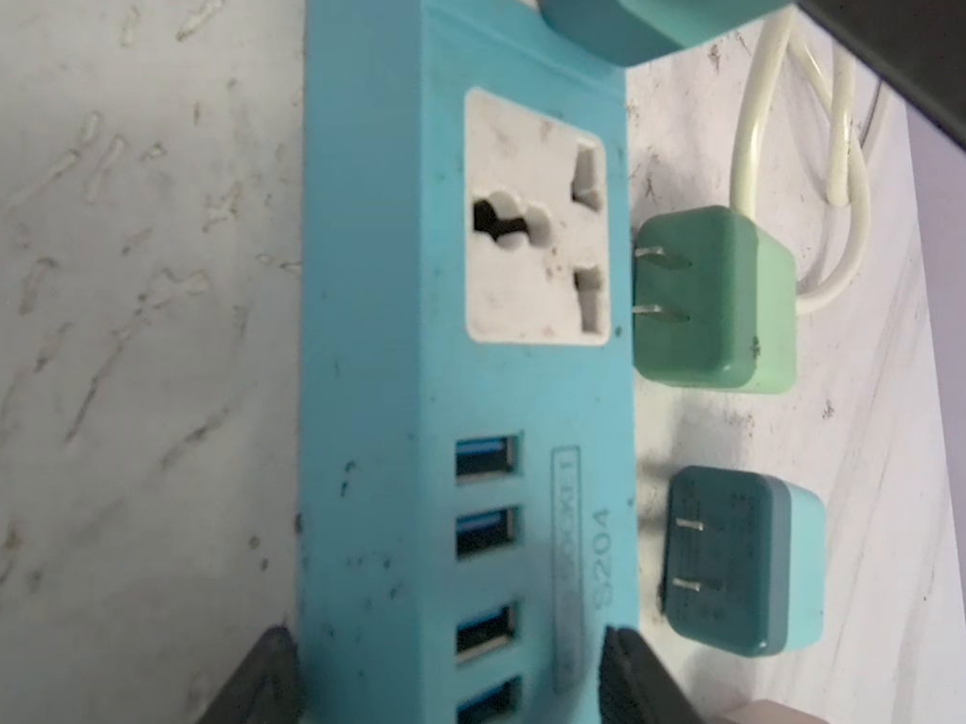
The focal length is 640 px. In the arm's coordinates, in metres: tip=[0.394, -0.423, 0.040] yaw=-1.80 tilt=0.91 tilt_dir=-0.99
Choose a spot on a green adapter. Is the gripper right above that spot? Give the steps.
Green adapter: pixel (710, 271)
Spot straight below the gripper: (453, 672)
Offset right in the image: about 0.082 m
Offset up in the image: about 0.065 m
Image right, in the arm's axes = (cos(yaw), sin(yaw)) = (cos(-1.80), sin(-1.80)) = (-0.227, -0.974)
Image up, in the arm's axes = (-sin(yaw), cos(yaw)) = (0.974, -0.227)
Move = offset right * image right + offset up * image up = 0.082 * (-0.227, -0.974) + 0.065 * (0.974, -0.227) = (0.045, -0.095) m
New position = tip + move = (0.394, -0.423) + (0.045, -0.095) = (0.439, -0.518) m
Length of the move = sqrt(0.045^2 + (-0.095)^2) = 0.105 m
Lined up (within 0.02 m)? 0.105 >= 0.02, so no
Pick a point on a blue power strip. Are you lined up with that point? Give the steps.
Blue power strip: pixel (470, 519)
Spot straight below the gripper: (453, 672)
Offset right in the image: about -0.004 m
Offset up in the image: about 0.022 m
Image right, in the arm's axes = (cos(yaw), sin(yaw)) = (cos(-1.80), sin(-1.80)) = (-0.227, -0.974)
Image up, in the arm's axes = (-sin(yaw), cos(yaw)) = (0.974, -0.227)
Move = offset right * image right + offset up * image up = -0.004 * (-0.227, -0.974) + 0.022 * (0.974, -0.227) = (0.022, -0.001) m
New position = tip + move = (0.394, -0.423) + (0.022, -0.001) = (0.416, -0.424) m
Length of the move = sqrt(0.022^2 + (-0.001)^2) = 0.022 m
Lined up (within 0.02 m)? 0.022 >= 0.02, so no
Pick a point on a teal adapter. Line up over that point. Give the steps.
Teal adapter: pixel (748, 527)
Spot straight below the gripper: (453, 672)
Offset right in the image: about 0.098 m
Offset up in the image: about 0.006 m
Image right, in the arm's axes = (cos(yaw), sin(yaw)) = (cos(-1.80), sin(-1.80)) = (-0.227, -0.974)
Image up, in the arm's axes = (-sin(yaw), cos(yaw)) = (0.974, -0.227)
Move = offset right * image right + offset up * image up = 0.098 * (-0.227, -0.974) + 0.006 * (0.974, -0.227) = (-0.016, -0.097) m
New position = tip + move = (0.394, -0.423) + (-0.016, -0.097) = (0.378, -0.520) m
Length of the move = sqrt((-0.016)^2 + (-0.097)^2) = 0.098 m
Lined up already (within 0.02 m)? 0.098 >= 0.02, so no
